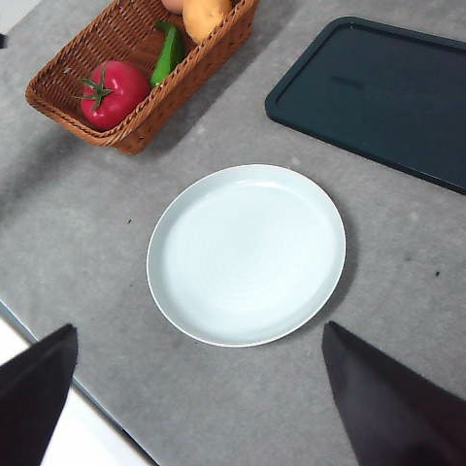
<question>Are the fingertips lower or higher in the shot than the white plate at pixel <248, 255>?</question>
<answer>lower</answer>
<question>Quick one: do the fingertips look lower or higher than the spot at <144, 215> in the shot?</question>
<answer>lower</answer>
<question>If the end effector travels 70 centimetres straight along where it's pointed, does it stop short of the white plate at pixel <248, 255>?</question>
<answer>no</answer>
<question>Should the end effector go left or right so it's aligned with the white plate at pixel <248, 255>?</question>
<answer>right</answer>
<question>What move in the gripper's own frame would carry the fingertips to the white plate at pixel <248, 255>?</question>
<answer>right: 4.4 centimetres / down: 9.6 centimetres / forward: 26.8 centimetres</answer>
